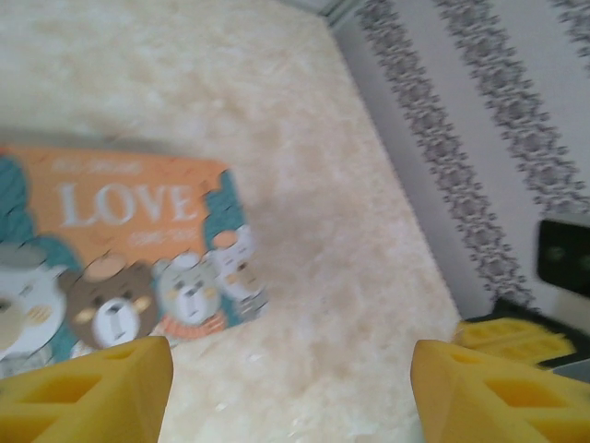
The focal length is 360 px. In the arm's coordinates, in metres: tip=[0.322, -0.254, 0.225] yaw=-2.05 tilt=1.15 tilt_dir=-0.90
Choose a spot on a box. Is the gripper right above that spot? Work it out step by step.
Box: at (120, 240)
Where the gripper would land: (67, 401)
Gap right in the picture: about -0.013 m (measured in the arm's xy plane; from this camera angle, the point appears right of the landing spot)
Gap up in the picture: about 0.083 m
Picture right, in the arm's axes = (cos(yaw), sin(yaw)) = (cos(-2.05), sin(-2.05)) = (-0.461, -0.887)
Picture up, in the arm's axes = (-sin(yaw), cos(yaw)) = (0.887, -0.461)
Move = gap right * picture right + gap up * picture up = -0.013 * (-0.461, -0.887) + 0.083 * (0.887, -0.461) = (0.080, -0.027) m
New position = tip + move = (0.322, -0.254) + (0.080, -0.027) = (0.402, -0.281) m
Length of the move = sqrt(0.080^2 + (-0.027)^2) = 0.084 m
Lined up (within 0.02 m)? 0.084 >= 0.02, so no
